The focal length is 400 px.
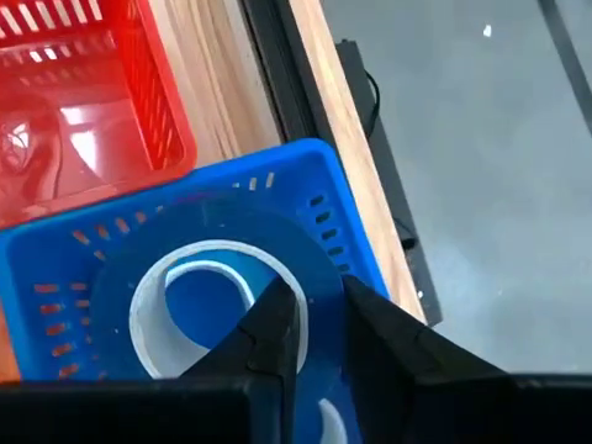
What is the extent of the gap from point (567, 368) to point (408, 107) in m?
0.869

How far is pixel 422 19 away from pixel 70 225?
4.555 ft

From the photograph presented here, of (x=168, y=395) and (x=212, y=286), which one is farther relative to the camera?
(x=212, y=286)

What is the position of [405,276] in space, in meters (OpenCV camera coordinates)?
(0.055, 0.028, 0.204)

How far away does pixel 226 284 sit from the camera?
10.5 cm

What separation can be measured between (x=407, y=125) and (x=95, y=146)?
3.638ft

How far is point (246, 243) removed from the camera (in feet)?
0.344

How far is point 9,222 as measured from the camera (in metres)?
0.117

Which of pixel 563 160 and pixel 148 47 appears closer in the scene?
pixel 148 47

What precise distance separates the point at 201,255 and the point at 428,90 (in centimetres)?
125.8

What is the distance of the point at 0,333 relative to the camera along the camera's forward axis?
0.158m

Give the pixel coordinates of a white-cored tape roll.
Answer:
(205,307)

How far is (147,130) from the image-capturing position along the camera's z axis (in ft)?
0.599

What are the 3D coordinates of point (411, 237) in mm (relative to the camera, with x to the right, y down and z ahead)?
(164, 22, 578)

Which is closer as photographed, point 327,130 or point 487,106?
point 327,130

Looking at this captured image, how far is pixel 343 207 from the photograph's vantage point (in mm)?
143

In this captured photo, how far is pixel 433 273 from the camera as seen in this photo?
1.117 m

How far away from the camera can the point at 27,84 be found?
0.588 ft
